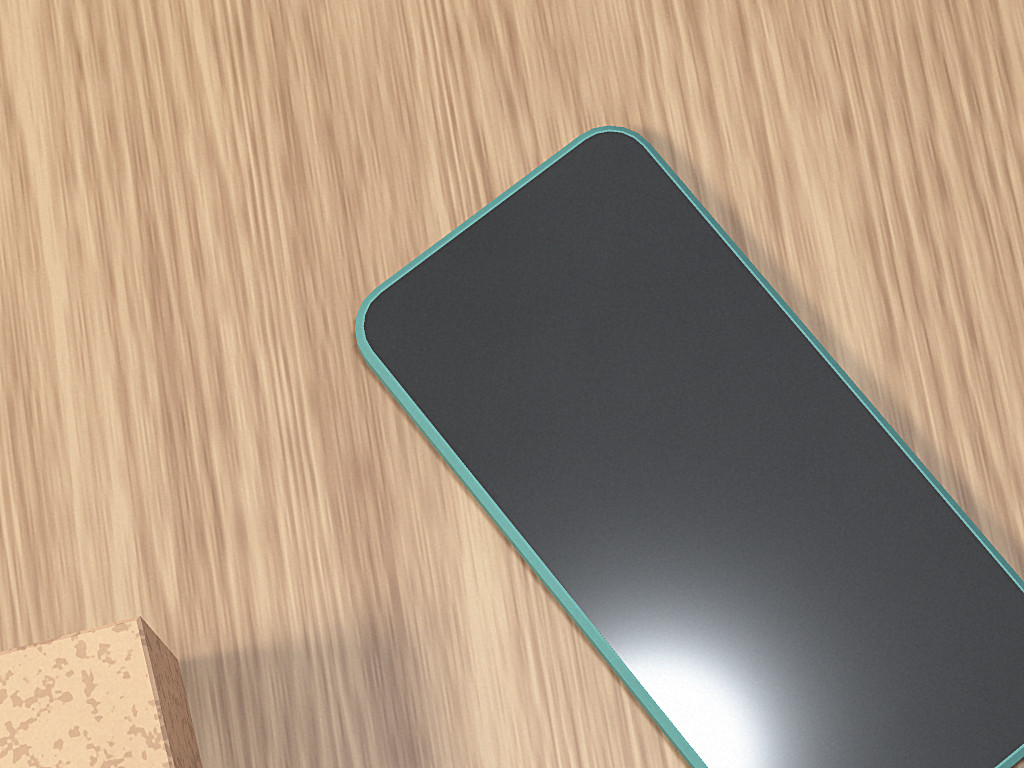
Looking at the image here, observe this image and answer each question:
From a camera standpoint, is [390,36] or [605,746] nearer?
[605,746]

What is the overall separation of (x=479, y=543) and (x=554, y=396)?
35 mm

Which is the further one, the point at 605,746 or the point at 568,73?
the point at 568,73

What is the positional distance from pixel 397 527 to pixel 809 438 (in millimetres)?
89

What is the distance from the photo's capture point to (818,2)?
1.882 ft

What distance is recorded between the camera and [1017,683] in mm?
526

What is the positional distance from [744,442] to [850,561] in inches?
1.31

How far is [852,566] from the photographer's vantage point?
53.3 centimetres

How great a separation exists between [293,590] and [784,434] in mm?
108

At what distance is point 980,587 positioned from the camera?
53.1 cm

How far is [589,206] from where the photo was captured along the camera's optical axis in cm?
55.3

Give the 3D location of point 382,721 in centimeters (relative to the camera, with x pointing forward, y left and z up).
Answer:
(53.3, 2.7, -7.0)

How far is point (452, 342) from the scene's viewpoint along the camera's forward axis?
1.790 ft

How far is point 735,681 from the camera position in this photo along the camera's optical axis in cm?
52.7

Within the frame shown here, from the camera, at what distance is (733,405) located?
54.2cm

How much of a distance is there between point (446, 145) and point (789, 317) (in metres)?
0.085

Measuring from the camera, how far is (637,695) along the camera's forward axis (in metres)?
0.528

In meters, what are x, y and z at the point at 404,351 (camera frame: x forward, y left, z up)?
(0.545, 0.023, 0.007)

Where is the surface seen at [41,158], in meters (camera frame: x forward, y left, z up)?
(0.565, 0.103, 0.050)

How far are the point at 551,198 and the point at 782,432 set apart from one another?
0.233 feet

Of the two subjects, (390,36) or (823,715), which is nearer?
(823,715)
